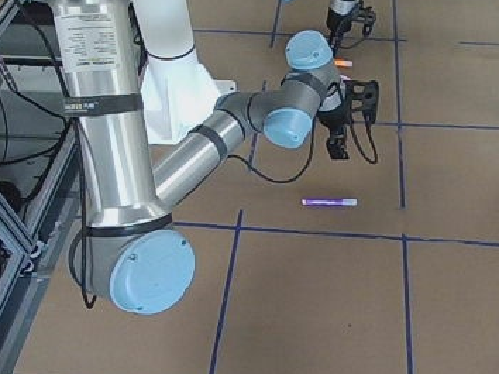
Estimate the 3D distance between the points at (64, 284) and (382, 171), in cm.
81.4
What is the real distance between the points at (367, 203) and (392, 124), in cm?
30.1
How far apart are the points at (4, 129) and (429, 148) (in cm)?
208.4
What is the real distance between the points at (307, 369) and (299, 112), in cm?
50.2
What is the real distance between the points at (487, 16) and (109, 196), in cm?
159.7
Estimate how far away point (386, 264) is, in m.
1.197
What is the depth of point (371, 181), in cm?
134.2
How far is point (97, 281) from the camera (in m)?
0.691
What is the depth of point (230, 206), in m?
1.295
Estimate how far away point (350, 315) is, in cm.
112.1
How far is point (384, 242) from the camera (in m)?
1.233
